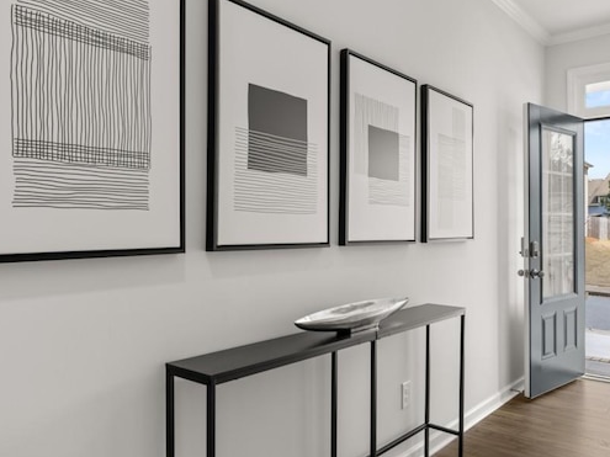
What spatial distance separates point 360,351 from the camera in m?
2.36

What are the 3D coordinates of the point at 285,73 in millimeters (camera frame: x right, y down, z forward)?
(-69, -545, 1921)

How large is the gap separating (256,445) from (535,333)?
2502mm

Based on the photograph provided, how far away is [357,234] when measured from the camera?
2.31 metres

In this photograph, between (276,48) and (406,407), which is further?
(406,407)

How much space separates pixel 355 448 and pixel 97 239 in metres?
1.51

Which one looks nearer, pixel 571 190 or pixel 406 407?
pixel 406 407

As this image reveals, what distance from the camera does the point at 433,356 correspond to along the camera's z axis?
289 centimetres

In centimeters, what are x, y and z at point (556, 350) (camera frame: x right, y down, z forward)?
(180, 87, 396)

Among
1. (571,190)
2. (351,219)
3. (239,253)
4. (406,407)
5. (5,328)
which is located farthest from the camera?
(571,190)

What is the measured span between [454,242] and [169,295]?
1937 mm

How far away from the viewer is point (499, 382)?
3.66m

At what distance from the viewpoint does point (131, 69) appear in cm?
146

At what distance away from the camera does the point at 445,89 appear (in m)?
3.02

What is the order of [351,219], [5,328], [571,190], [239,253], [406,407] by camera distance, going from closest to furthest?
[5,328] → [239,253] → [351,219] → [406,407] → [571,190]

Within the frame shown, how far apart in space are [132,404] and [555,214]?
3462 millimetres

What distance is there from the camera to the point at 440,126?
290 cm

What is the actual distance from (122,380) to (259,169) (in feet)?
2.56

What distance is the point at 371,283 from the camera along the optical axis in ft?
8.02

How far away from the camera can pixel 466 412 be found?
3214 millimetres

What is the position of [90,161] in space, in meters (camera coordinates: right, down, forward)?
(-0.54, -0.17, 1.37)

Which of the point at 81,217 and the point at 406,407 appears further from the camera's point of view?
the point at 406,407

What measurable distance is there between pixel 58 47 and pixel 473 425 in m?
2.96
